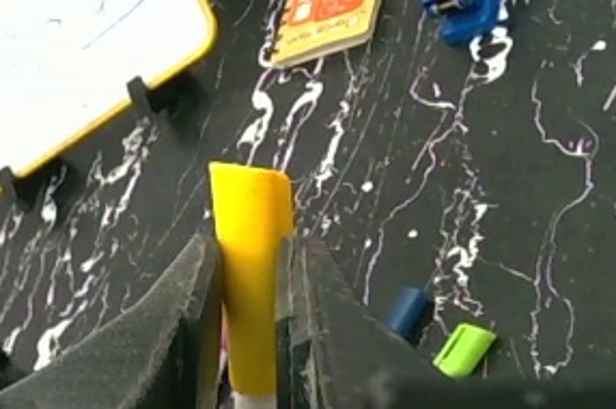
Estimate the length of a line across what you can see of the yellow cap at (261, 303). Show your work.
Actual size ≈ 3.9 cm
Endpoints: (249, 167), (269, 392)
Apparent size = √((269 − 249)² + (392 − 167)²) = 226 px
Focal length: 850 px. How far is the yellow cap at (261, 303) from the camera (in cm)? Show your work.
Depth = focal length × actual size / apparent size = 850 × 3.9 / 226 = 14.7 cm
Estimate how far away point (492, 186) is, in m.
0.396
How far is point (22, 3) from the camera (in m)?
0.688
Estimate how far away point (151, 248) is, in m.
0.549
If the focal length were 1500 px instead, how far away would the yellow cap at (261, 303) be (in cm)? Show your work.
Depth = focal length × actual size / apparent size = 1500 × 3.9 / 226 = 25.9 cm
